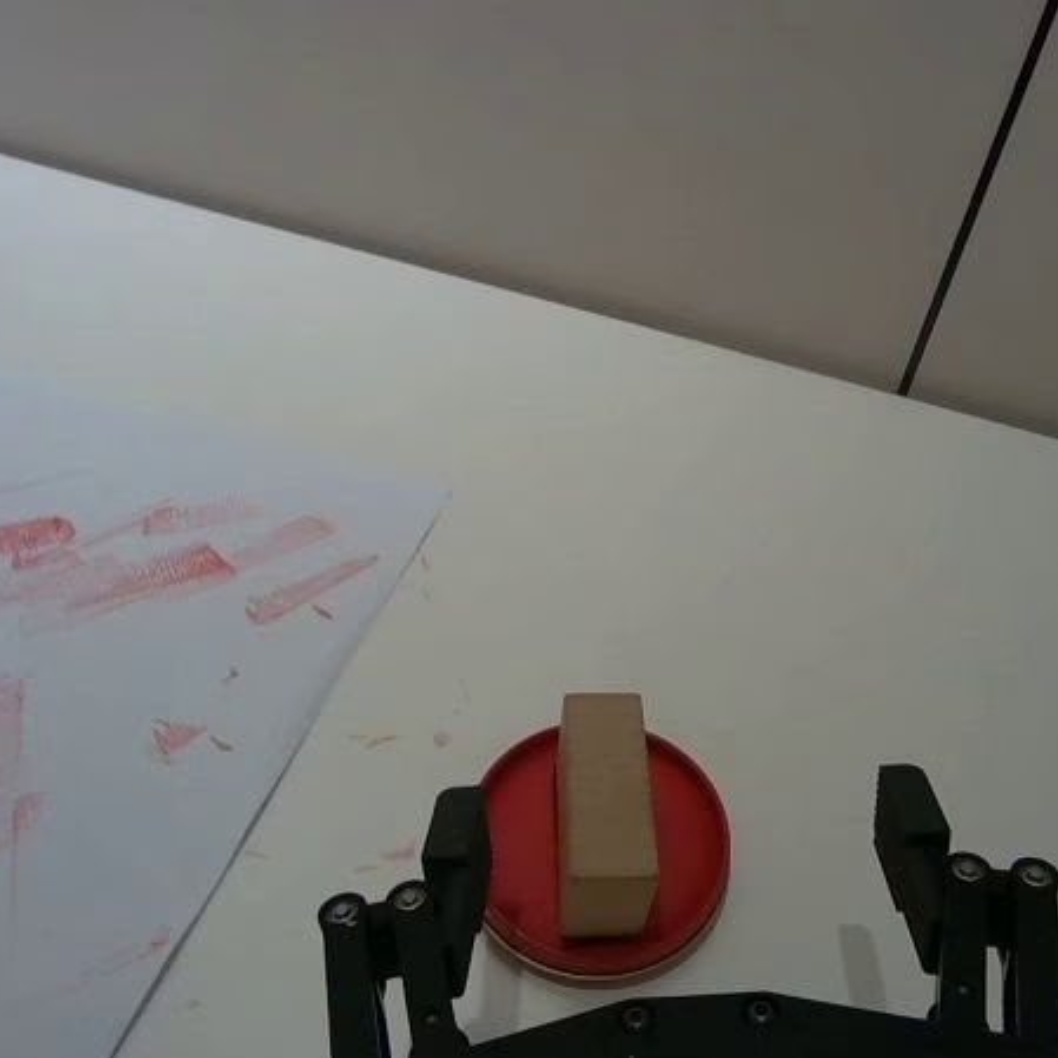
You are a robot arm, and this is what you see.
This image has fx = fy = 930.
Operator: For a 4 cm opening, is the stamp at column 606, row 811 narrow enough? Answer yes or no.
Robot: Yes.
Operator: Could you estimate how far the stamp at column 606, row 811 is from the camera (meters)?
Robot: 0.194 m.
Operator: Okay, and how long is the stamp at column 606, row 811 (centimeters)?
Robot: 5.3 cm.
